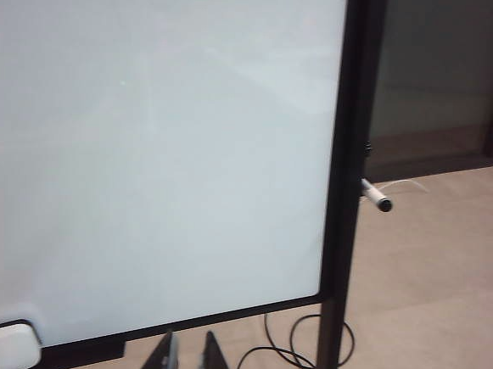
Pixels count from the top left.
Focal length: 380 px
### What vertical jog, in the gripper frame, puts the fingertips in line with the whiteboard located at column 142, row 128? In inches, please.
down by 2.9

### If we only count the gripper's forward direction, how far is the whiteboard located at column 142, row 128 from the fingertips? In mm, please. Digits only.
304

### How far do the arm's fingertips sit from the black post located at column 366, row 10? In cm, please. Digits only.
37.8

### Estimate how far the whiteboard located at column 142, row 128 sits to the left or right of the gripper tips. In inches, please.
left by 3.3

